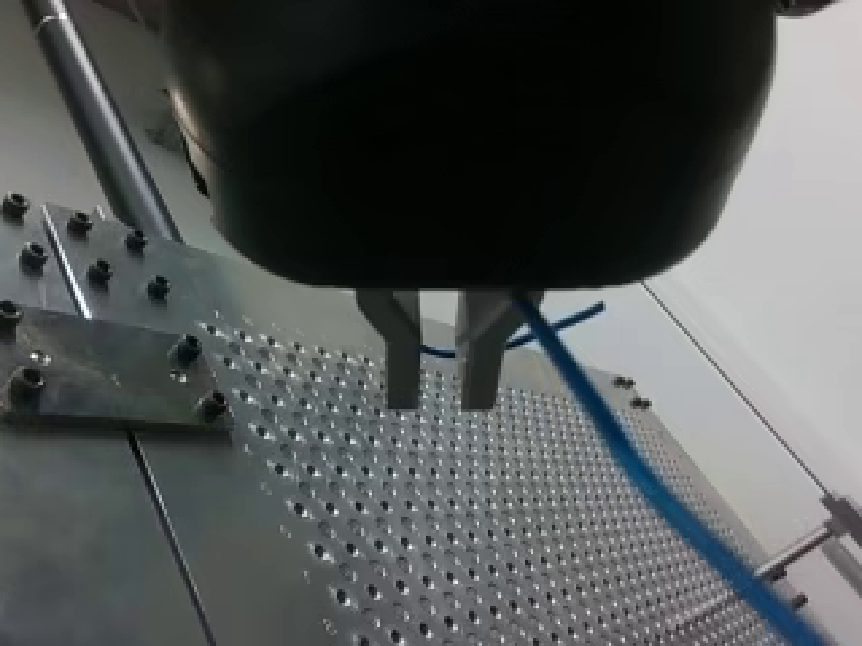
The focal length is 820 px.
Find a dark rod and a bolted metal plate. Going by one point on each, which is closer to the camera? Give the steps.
Dark rod: at (111, 152), depth ≈ 50.6 cm
Bolted metal plate: at (437, 523), depth ≈ 40.8 cm
Compare the depths: 40.8 < 50.6
Closer: bolted metal plate
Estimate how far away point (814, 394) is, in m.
1.18
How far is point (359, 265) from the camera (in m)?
0.09
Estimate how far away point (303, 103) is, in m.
0.07
